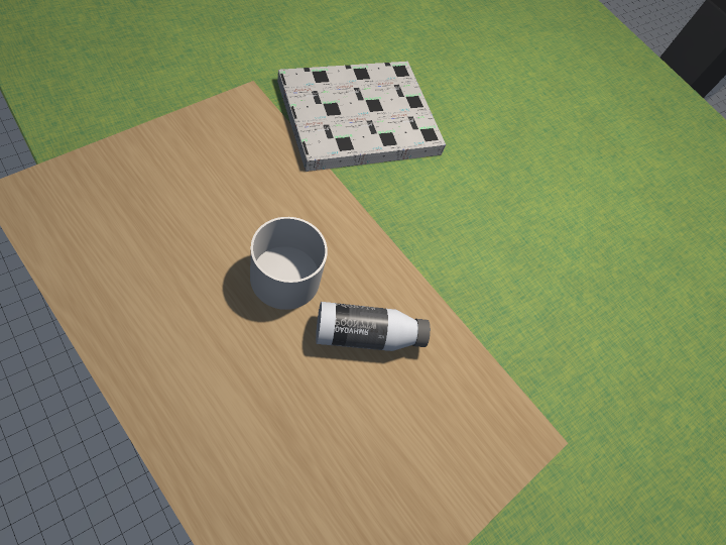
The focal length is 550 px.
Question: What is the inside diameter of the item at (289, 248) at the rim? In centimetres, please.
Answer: about 7.4 cm

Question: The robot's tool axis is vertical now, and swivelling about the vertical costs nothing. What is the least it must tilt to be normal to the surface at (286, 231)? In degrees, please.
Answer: about 90 degrees

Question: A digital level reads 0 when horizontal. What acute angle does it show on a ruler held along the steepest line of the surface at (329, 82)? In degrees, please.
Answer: about 0 degrees

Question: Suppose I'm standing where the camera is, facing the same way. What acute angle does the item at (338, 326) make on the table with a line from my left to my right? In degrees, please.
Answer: about 2 degrees

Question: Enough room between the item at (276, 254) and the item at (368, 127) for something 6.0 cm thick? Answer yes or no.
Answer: yes

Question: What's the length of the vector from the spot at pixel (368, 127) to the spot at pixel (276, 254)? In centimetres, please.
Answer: about 22.3 cm

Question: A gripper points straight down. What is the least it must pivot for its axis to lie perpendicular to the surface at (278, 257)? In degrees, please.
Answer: about 0 degrees

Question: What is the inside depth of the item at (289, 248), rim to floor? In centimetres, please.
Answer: about 5.8 cm

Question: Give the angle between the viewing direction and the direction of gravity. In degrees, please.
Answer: about 31 degrees

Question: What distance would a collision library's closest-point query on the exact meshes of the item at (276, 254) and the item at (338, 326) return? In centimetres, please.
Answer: about 1.5 cm

